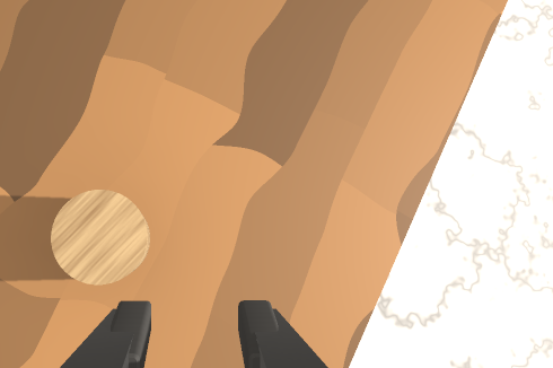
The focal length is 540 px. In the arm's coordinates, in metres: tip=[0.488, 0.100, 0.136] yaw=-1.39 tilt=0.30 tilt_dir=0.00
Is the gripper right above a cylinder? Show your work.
Cylinder: at (99, 237)
Going straight down, the gripper lands at: (179, 280)
Error right in the picture: about -0.029 m
Error up in the picture: about 0.018 m
Picture right, in the arm's axes = (cos(yaw), sin(yaw)) = (cos(-1.39), sin(-1.39)) = (0.180, -0.984)
Picture up, in the arm's axes = (-sin(yaw), cos(yaw)) = (0.984, 0.180)
Move = error right * picture right + error up * picture up = -0.029 * (0.180, -0.984) + 0.018 * (0.984, 0.180) = (0.012, 0.032) m
Goal = tip + move = (0.488, 0.100) + (0.012, 0.032) = (0.500, 0.132) m
Distance to move = sqrt(0.012^2 + 0.032^2) = 0.034 m
Lined up (within 0.02 m)? 0.034 >= 0.02, so no
